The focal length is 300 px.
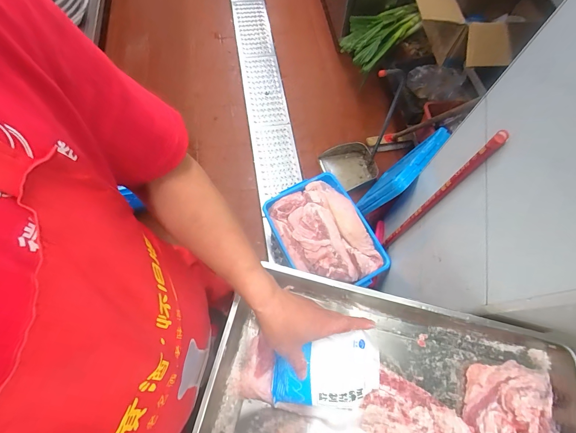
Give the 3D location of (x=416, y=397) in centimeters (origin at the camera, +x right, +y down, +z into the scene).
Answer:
(20.5, 28.8, 47.7)

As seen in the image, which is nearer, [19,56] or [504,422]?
[19,56]

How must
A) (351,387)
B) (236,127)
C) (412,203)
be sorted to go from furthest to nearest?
1. (236,127)
2. (412,203)
3. (351,387)

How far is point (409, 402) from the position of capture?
18.64 inches

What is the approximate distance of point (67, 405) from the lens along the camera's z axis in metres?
0.192

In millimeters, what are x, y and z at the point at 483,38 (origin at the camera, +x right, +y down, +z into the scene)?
(698, -632, 1068)

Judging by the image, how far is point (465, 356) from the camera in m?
0.549

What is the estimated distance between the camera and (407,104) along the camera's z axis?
1.636m

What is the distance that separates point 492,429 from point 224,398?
42.8 centimetres

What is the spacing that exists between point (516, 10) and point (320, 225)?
131.9 cm

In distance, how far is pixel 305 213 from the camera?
4.003ft

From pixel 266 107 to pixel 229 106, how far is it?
0.243 meters

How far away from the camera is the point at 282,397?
0.458 meters

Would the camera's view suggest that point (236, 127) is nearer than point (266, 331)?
No

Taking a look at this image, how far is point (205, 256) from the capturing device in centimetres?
38.6

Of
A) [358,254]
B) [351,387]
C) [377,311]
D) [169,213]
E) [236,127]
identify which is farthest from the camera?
[236,127]

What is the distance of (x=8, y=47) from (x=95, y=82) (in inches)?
2.79

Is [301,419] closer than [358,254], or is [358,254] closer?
[301,419]

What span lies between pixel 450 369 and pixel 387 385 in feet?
0.481

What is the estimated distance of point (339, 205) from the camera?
1.287 meters

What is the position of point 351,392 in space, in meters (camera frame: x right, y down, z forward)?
(0.092, 0.256, 0.437)

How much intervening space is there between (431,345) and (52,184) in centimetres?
60.4

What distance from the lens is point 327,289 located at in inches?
21.79
